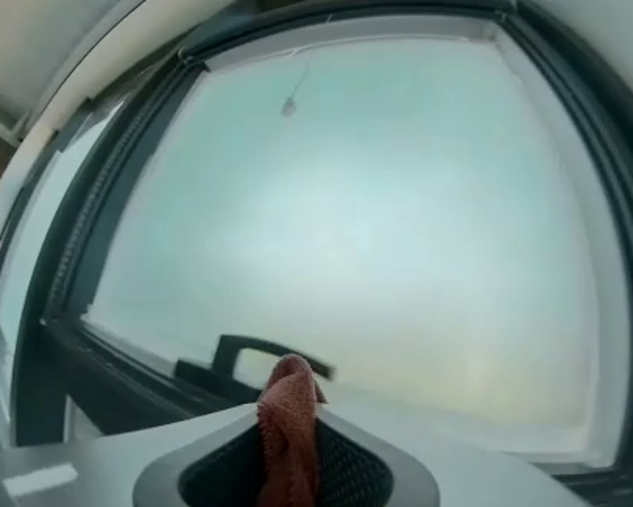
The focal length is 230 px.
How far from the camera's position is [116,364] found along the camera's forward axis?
0.200 m

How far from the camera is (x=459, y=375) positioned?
18.2 cm

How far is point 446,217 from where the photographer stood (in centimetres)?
24.9

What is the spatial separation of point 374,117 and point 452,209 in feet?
0.612

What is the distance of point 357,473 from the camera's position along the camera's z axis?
0.058 m

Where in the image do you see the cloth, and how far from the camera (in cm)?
(287, 485), 6.5 cm

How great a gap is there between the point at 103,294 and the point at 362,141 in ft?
1.737

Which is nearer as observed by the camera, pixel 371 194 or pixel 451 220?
pixel 451 220

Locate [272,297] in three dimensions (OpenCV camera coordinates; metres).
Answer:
(-0.050, 0.048, 0.257)

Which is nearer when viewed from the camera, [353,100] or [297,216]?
[297,216]

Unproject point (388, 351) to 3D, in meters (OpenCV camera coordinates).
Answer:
(0.070, 0.090, 0.206)

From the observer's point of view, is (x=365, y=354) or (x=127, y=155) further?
(x=127, y=155)

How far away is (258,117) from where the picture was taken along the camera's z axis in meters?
0.414

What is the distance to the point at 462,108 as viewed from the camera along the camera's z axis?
31.2cm

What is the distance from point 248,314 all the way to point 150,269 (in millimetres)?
216

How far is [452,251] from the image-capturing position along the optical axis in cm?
23.2

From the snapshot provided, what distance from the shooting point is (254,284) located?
269mm

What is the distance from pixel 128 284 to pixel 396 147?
0.475 metres

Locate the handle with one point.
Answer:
(261,358)
